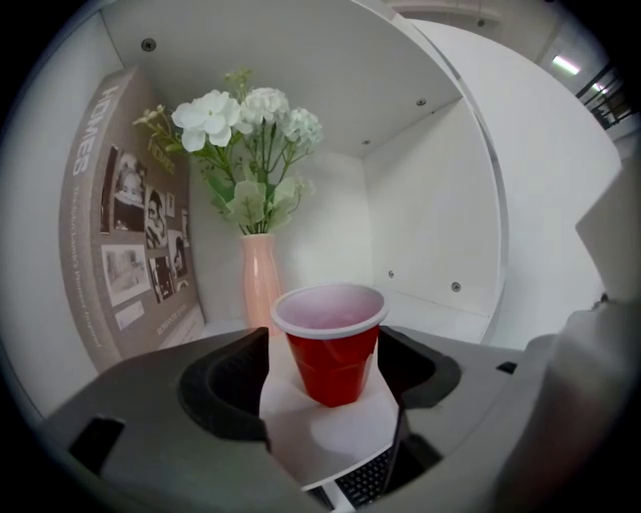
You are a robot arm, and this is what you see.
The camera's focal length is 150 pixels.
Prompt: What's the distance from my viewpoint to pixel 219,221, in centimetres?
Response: 20.7 cm

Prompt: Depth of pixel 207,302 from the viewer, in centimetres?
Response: 20.4 cm

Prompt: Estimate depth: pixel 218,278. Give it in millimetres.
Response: 211 mm

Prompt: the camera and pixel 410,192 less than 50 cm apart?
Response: yes

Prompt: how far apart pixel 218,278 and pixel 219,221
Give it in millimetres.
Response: 88 mm

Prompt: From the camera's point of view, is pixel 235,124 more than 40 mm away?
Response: yes

